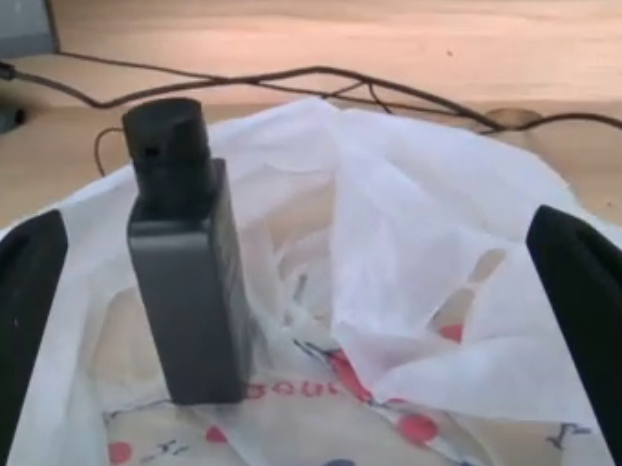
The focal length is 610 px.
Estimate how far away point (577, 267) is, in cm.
10.3
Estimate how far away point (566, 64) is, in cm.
50.3
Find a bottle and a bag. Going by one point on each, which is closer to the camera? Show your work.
Bottle: at (187, 262), depth ≈ 23.8 cm
Bag: at (408, 214), depth ≈ 29.4 cm
Compare the depths: 23.8 < 29.4
Closer: bottle
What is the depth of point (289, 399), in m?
0.29
